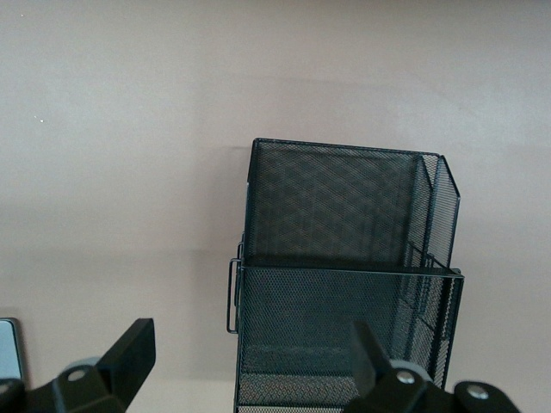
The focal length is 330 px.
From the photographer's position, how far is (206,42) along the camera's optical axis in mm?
453

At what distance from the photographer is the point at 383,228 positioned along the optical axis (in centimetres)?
50.6

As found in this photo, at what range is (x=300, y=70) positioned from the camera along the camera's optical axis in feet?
1.526

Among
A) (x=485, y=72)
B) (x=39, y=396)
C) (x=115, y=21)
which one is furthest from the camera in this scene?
(x=485, y=72)

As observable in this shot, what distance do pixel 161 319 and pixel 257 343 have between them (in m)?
0.155

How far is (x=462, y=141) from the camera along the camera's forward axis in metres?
0.493

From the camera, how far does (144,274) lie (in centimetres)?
50.3

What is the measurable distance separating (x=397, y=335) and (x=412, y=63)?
411 mm

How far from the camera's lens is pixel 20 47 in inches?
17.43

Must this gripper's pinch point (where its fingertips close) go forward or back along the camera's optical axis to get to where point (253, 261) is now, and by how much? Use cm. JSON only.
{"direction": "forward", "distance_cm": 20.0}

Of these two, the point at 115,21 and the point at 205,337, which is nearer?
the point at 115,21

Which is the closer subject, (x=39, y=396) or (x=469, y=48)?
(x=39, y=396)

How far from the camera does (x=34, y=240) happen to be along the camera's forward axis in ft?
1.595

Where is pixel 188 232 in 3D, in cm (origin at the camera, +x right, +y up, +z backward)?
(-13.2, -3.7, -49.6)

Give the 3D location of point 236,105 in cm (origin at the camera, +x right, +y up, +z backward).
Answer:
(-5.8, 14.5, -46.9)

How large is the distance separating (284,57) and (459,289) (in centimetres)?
36.9

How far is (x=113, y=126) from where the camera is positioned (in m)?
0.465

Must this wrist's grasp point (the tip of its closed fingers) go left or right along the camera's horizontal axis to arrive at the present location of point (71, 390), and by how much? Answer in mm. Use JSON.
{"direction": "left", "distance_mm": 51}

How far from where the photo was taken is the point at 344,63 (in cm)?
46.6

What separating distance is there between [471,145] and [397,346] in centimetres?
32.7

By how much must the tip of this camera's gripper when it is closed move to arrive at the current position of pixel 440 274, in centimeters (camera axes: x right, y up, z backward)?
(18.8, -1.2, -19.7)

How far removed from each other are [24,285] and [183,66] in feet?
1.321

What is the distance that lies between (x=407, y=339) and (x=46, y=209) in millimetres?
559

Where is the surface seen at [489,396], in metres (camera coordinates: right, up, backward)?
(0.060, -0.054, -0.094)

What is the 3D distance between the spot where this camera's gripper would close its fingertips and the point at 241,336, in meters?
0.236

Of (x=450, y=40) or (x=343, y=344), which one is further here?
(x=343, y=344)

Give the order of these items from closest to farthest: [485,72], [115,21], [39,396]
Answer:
[39,396]
[115,21]
[485,72]
